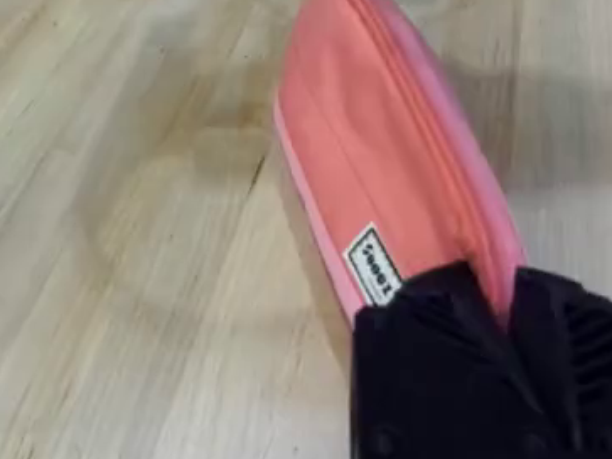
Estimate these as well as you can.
Find the real distance, not the image one, between the bag at (388, 162) and the small white label at (375, 264). Answer in centimetres.
As the crow flies, the bag at (388, 162) to the small white label at (375, 264) is 3.8 centimeters.
Find the real distance, not the image one, between the spot at (61, 404) and the spot at (100, 306). Answer in centimetres.
As the crow flies, the spot at (61, 404) to the spot at (100, 306) is 5.0 centimeters.
Find the real distance, not the image one, between the spot at (442, 5) and the spot at (275, 316). Answer in centimetres.
As the crow flies, the spot at (442, 5) to the spot at (275, 316) is 24.2 centimeters.
Find the real distance, not the image one, between the spot at (432, 91) and the spot at (280, 419). Answer in centimetres.
As the crow flies, the spot at (432, 91) to the spot at (280, 419) is 14.8 centimeters.
Say which is more distant from the camera: the small white label at (375, 264) or the spot at (280, 419).
Seen from the camera, of the small white label at (375, 264) and the spot at (280, 419) the further one is the spot at (280, 419).
In this picture, how far from the camera is the bag at (388, 162)? Answer in centimetres.
Looking through the camera, the bag at (388, 162) is about 22.5 centimeters away.
Looking at this photo, what's the depth of the spot at (432, 91)? Answer in centimetres.
The distance from the camera to the spot at (432, 91) is 21.9 centimeters.
The spot at (61, 404) is how far from the camera? Answer in centimetres.
In this image, the depth of the spot at (61, 404) is roughly 28.4 centimeters.
